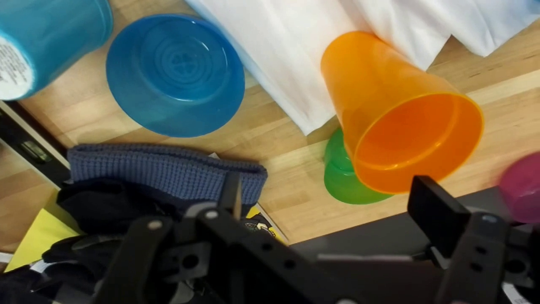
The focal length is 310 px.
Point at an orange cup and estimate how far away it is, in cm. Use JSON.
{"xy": [375, 96], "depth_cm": 20.5}
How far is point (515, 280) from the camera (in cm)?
11.4
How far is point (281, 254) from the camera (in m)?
0.087
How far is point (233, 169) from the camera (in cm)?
37.0
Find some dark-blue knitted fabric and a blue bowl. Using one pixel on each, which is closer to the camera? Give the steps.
Dark-blue knitted fabric: at (168, 173), depth ≈ 35.1 cm
Blue bowl: at (173, 75), depth ≈ 31.4 cm
Compare the depths: 31.4 < 35.1
Answer: blue bowl
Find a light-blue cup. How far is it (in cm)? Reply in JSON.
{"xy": [50, 42], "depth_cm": 19.9}
